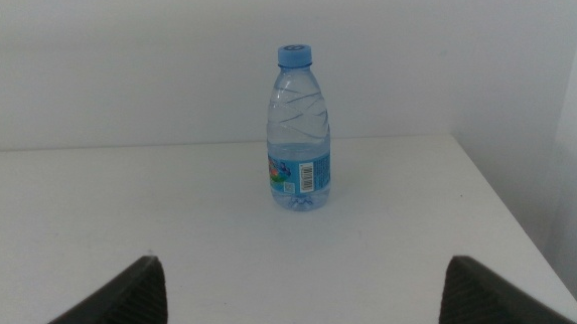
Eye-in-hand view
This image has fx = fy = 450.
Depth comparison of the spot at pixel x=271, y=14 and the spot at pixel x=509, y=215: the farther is the spot at pixel x=271, y=14.
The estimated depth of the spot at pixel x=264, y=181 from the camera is fifty-four centimetres.
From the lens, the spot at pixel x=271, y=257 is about forty-one centimetres away.
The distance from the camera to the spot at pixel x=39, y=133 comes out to sixty-six centimetres.
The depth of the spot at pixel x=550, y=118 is sixty-two centimetres.
